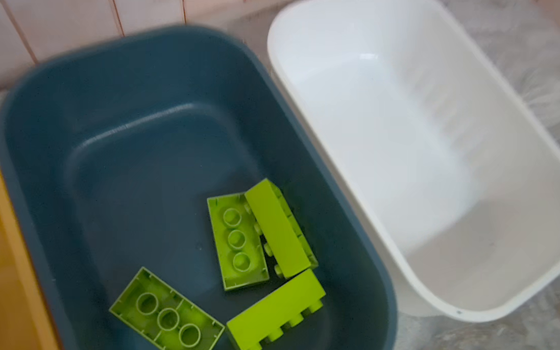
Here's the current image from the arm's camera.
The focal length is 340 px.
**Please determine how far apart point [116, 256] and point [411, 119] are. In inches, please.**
About 10.8 in, straight-line.

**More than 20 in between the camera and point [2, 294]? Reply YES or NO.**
NO

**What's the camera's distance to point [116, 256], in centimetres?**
Maybe 22.3 cm.

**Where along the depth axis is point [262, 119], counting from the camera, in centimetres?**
It's 25.3 cm away.

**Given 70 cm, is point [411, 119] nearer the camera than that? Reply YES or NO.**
YES

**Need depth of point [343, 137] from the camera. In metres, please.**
I'd say 0.309 m.

